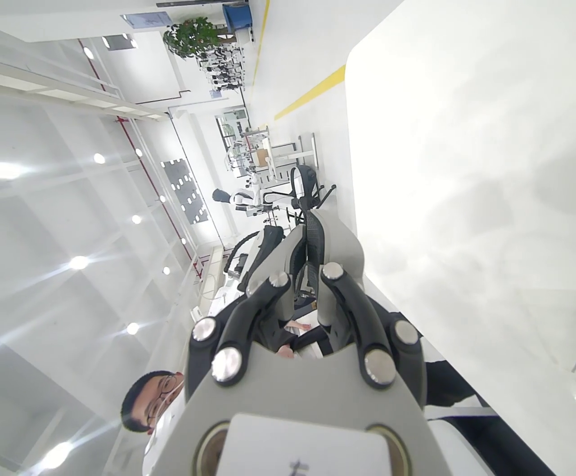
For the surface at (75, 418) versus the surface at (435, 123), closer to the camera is the surface at (435, 123).
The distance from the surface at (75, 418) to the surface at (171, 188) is 535.7 cm.
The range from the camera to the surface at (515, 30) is 18.0 cm.
